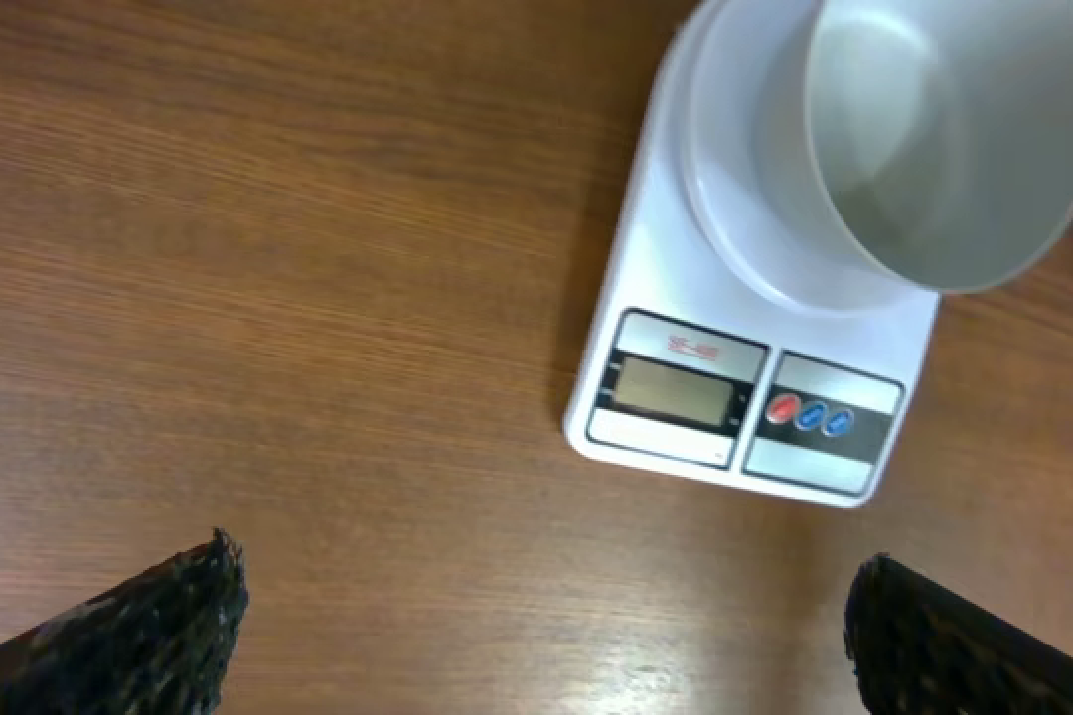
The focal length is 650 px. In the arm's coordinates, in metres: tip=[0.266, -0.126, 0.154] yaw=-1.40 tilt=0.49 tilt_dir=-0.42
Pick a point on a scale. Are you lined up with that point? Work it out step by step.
Scale: pixel (758, 344)
Where the gripper would land: (435, 420)
Error right in the image ≈ 0.129 m
Error up in the image ≈ 0.031 m
Image right, in the arm's axes = (cos(yaw), sin(yaw)) = (cos(-1.40), sin(-1.40)) = (0.170, -0.985)
Image up, in the arm's axes = (-sin(yaw), cos(yaw)) = (0.985, 0.170)
Move = error right * image right + error up * image up = 0.129 * (0.170, -0.985) + 0.031 * (0.985, 0.170) = (0.052, -0.122) m
Target = tip + move = (0.266, -0.126) + (0.052, -0.122) = (0.318, -0.248) m
Length of the move = sqrt(0.052^2 + (-0.122)^2) = 0.133 m
Lined up (within 0.02 m)? 0.133 >= 0.02, so no
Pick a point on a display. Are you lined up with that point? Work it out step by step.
Display: pixel (668, 390)
Where the gripper would land: (435, 420)
Error right in the image ≈ 0.090 m
Error up in the image ≈ 0.012 m
Image right, in the arm's axes = (cos(yaw), sin(yaw)) = (cos(-1.40), sin(-1.40)) = (0.170, -0.985)
Image up, in the arm's axes = (-sin(yaw), cos(yaw)) = (0.985, 0.170)
Move = error right * image right + error up * image up = 0.090 * (0.170, -0.985) + 0.012 * (0.985, 0.170) = (0.027, -0.087) m
Target = tip + move = (0.266, -0.126) + (0.027, -0.087) = (0.293, -0.213) m
Length of the move = sqrt(0.027^2 + (-0.087)^2) = 0.091 m
Lined up (within 0.02 m)? 0.091 >= 0.02, so no
